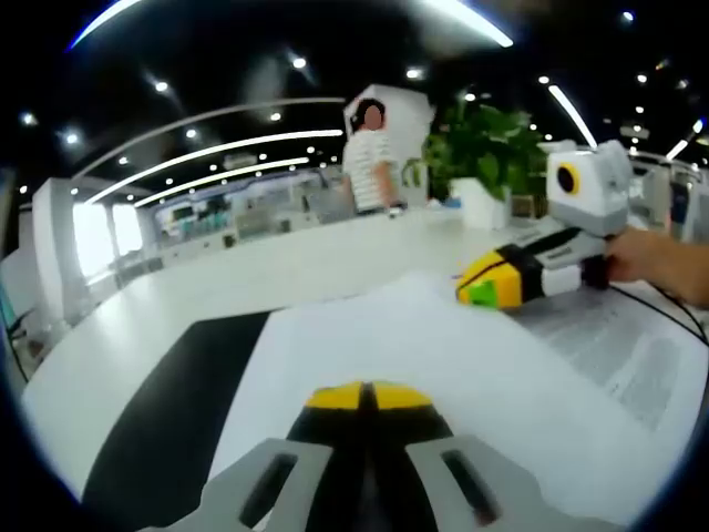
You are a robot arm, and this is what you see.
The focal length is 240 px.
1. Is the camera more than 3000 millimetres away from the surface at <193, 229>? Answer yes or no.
yes
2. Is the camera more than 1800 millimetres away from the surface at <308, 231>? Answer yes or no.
no
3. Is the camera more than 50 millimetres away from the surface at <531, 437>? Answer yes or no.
yes
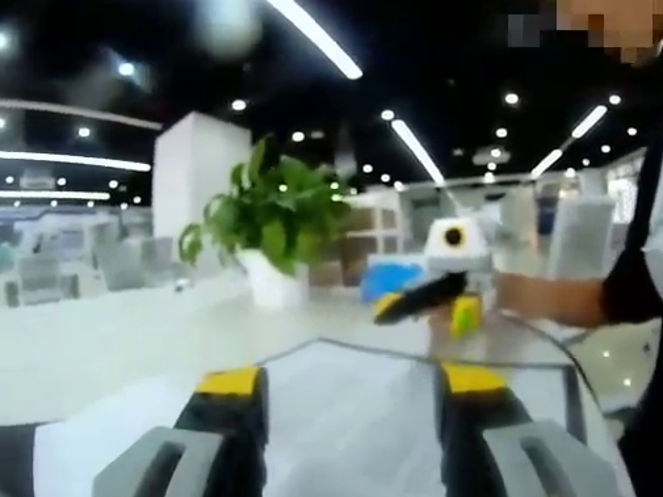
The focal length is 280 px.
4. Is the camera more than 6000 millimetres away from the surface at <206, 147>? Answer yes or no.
no
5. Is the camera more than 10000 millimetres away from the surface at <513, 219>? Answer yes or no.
no
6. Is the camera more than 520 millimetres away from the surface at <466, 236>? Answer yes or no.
no
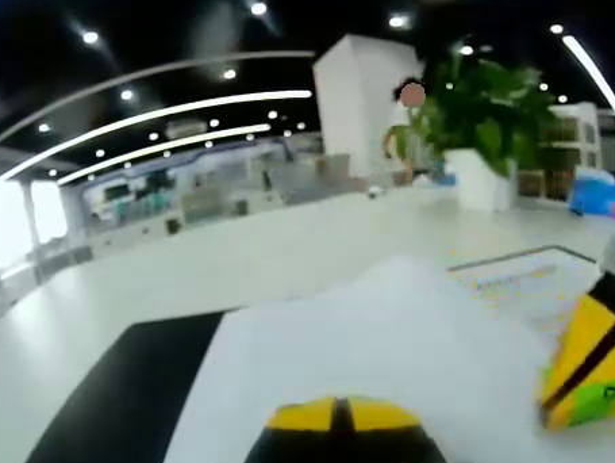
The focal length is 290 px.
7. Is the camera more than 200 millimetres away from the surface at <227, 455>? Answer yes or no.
no
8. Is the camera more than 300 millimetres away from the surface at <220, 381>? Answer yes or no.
no
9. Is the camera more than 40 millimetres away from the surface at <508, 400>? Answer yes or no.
yes
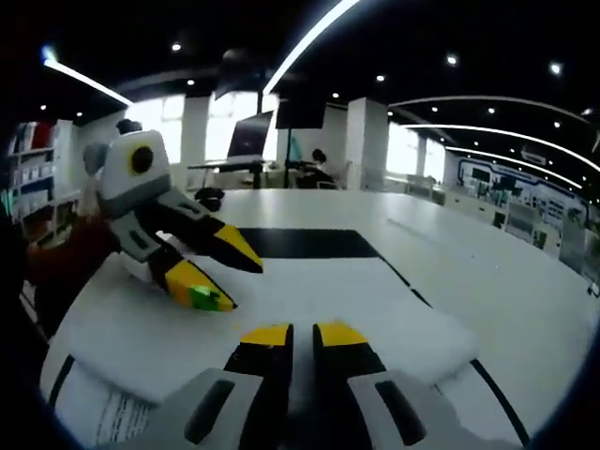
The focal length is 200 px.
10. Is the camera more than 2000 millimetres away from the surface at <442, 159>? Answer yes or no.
yes
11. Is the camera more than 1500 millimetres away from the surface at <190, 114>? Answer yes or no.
yes
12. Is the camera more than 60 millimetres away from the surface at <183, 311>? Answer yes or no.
yes
